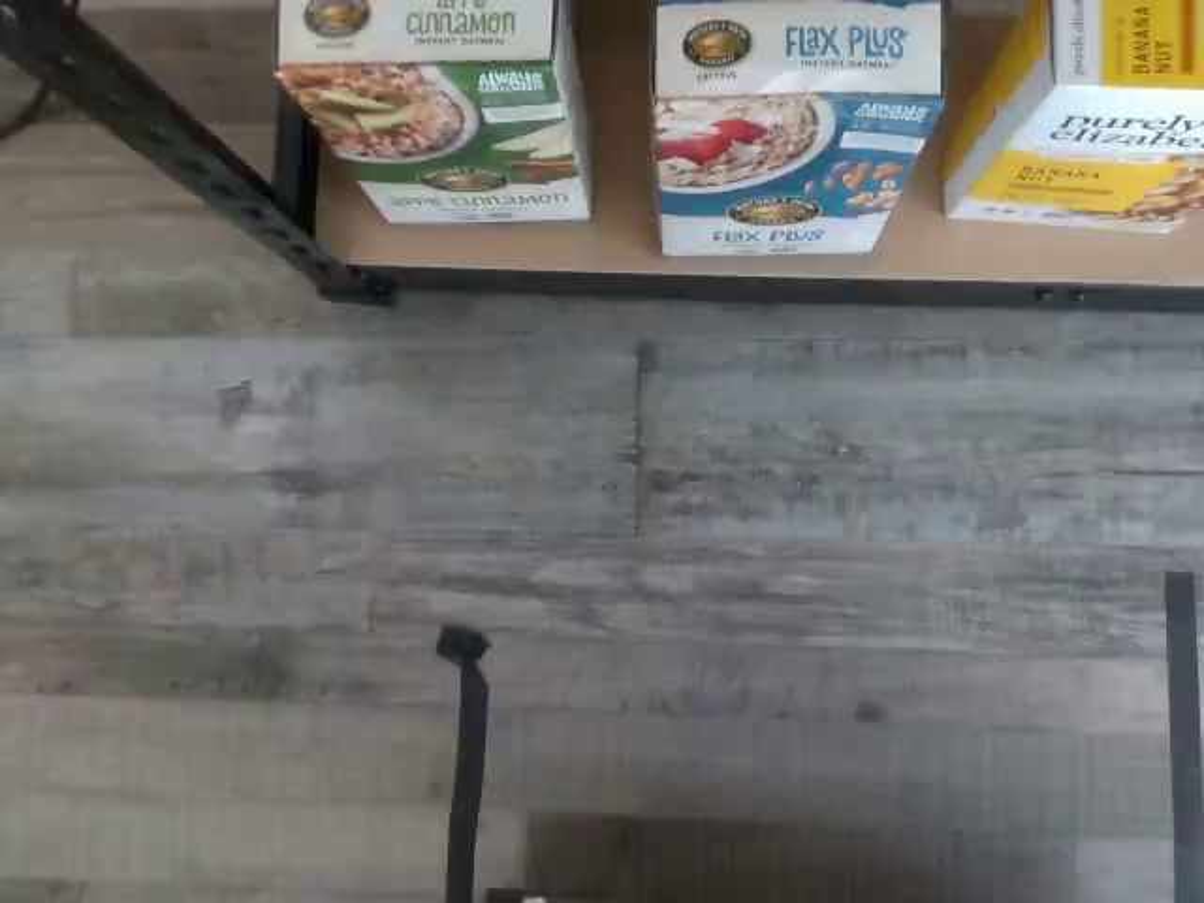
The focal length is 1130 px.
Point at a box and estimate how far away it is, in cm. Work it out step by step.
Pixel: (796, 123)
Edge pixels: (655, 127), (932, 127)
Size in the image = 932 - 655 = 277 px
Real size ≈ 12.3 cm
Depth = focal length · real size / size in the image = 1130 · 12.3 / 277 = 50.2 cm
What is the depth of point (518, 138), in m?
0.57
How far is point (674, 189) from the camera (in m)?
0.58
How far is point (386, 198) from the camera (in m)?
0.65
